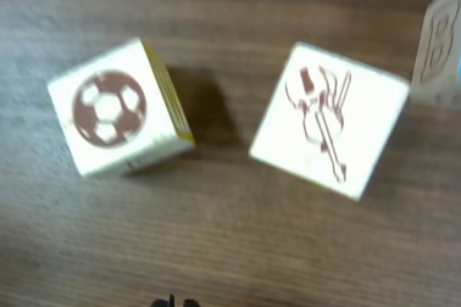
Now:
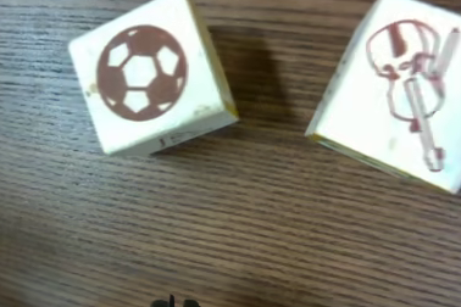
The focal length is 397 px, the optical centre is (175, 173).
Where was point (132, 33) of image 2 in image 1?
[100, 76]
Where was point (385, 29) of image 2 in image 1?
[298, 73]
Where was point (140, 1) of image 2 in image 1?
[109, 45]
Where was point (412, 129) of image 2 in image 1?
[323, 150]
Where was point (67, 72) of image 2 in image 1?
[47, 106]
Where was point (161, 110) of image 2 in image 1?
[127, 139]
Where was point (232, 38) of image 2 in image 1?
[188, 75]
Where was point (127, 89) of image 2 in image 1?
[98, 122]
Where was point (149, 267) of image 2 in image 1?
[123, 274]
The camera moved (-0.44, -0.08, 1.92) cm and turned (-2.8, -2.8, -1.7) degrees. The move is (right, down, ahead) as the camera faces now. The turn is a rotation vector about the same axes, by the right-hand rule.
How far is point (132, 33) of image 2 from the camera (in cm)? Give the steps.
Same point in image 1: (100, 76)
Lens distortion: small
Corrected for the turn = (100, 76) rotated by (2.8, 2.8, 1.7) degrees = (122, 54)
Parallax in y = 54 - 33 = 21 px
Pixels from centre = 54 - 173 = -119 px
Depth = (focal length · move down - pixels from centre · move ahead) / parallax = (397 · (-0.08) - (-119) · 1.92) / 21 = (-31.76 - (-228.48)) / 21 = 196.72 / 21 = 9.4 cm
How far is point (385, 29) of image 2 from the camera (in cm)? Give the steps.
Same point in image 1: (298, 73)
Lens distortion: small
Corrected for the turn = (298, 73) rotated by (2.8, 2.8, 1.7) degrees = (325, 54)
Parallax in x = 325 - 385 = -60 px
Pixels from centre = 325 - 175 = 150 px
Depth = (focal length · move right - pixels from centre · move ahead) / parallax = (397 · (-0.44) - 150 · 1.92) / (-60) = (-174.68 - 288) / (-60) = -462.68 / (-60) = 7.7 cm
